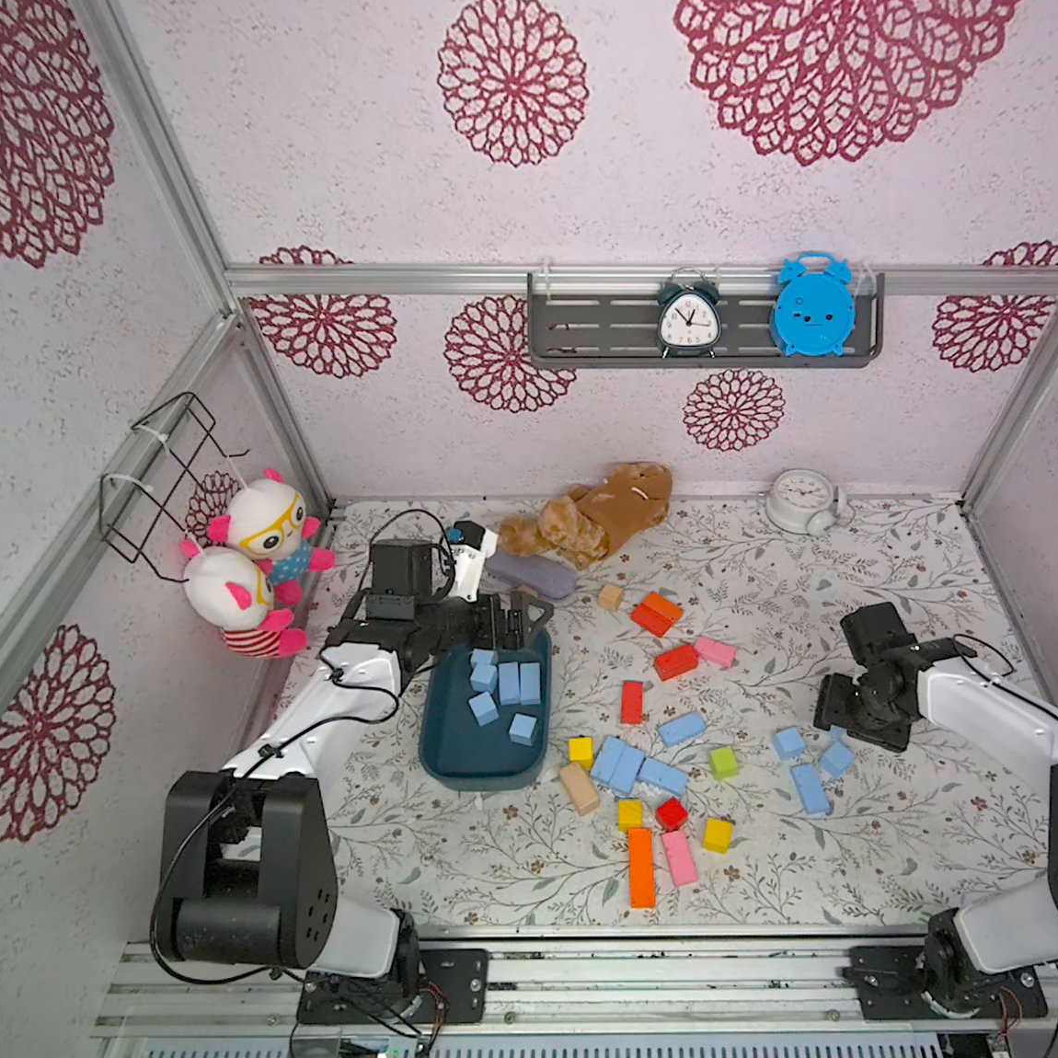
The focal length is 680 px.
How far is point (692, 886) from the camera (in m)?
0.824
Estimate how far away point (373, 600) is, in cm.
69.0
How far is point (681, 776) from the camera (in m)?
0.909
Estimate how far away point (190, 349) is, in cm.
90.6
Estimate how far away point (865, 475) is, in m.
1.258
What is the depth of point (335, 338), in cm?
103.4
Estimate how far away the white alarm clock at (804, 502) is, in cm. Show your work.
Edges: (776, 475), (831, 529)
Real size ~ 14.0 cm
Size in the image = sqrt((831 - 776)**2 + (529 - 475)**2) = 77 px
Distance = focal length * real size / size in the image = 680 * 14.0 / 77 = 123.6 cm
